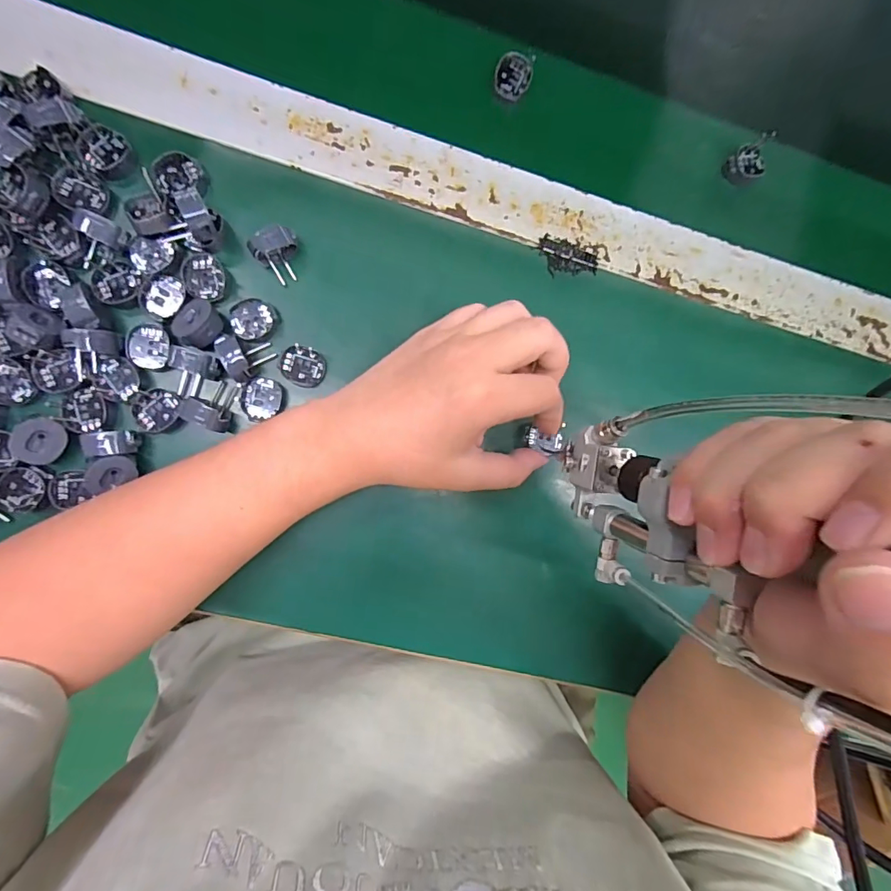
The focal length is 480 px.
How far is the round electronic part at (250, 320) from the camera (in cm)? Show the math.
Opposite edges: (228, 320), (279, 320)
Real size ≈ 3.3 cm
Apparent size = 279 - 228 = 51 px
Depth = focal length * real size / apparent size = 480 * 3.3 / 51 = 31.1 cm
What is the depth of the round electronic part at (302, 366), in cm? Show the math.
Opposite edges: (278, 366), (327, 366)
Real size ≈ 3.2 cm
Apparent size = 327 - 278 = 49 px
Depth = focal length * real size / apparent size = 480 * 3.2 / 49 = 31.3 cm
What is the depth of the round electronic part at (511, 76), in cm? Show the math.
Opposite edges: (513, 50), (513, 103)
Real size ≈ 3.7 cm
Apparent size = 103 - 50 = 53 px
Depth = focal length * real size / apparent size = 480 * 3.7 / 53 = 33.5 cm
